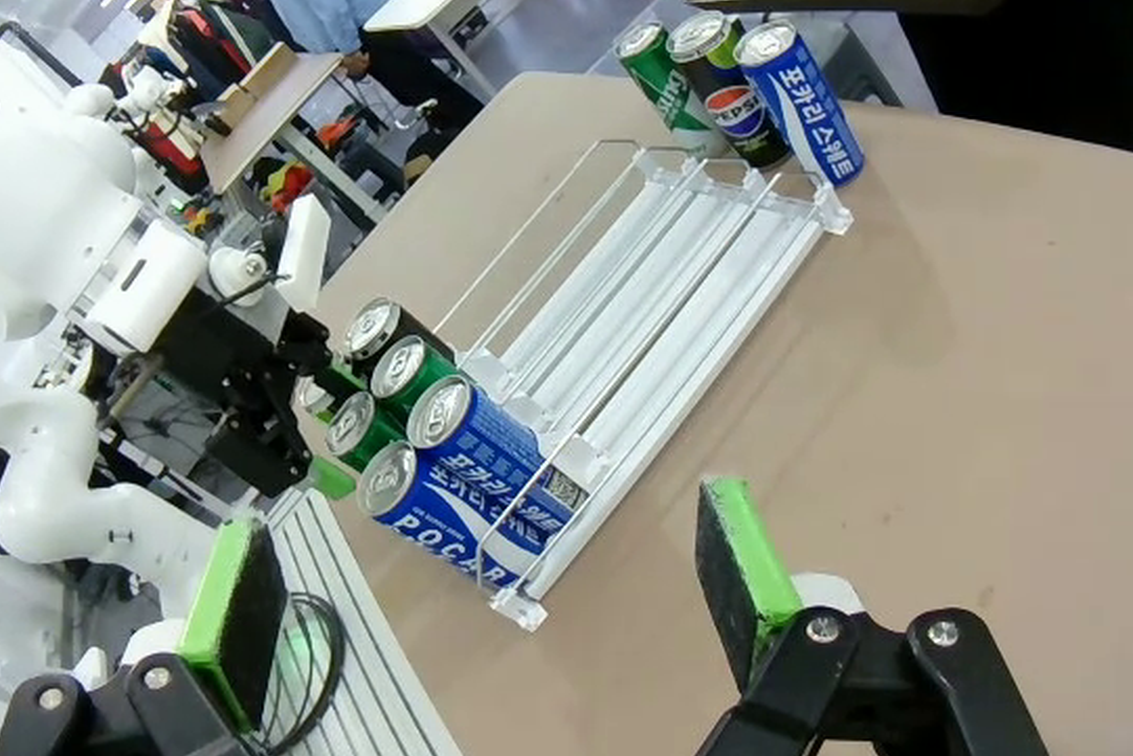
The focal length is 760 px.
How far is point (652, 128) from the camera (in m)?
0.794
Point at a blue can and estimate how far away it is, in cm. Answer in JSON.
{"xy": [775, 59], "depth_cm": 49.8}
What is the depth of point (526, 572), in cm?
50.0
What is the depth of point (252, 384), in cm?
45.6
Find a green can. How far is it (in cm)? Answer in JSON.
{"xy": [646, 55], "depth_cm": 62.5}
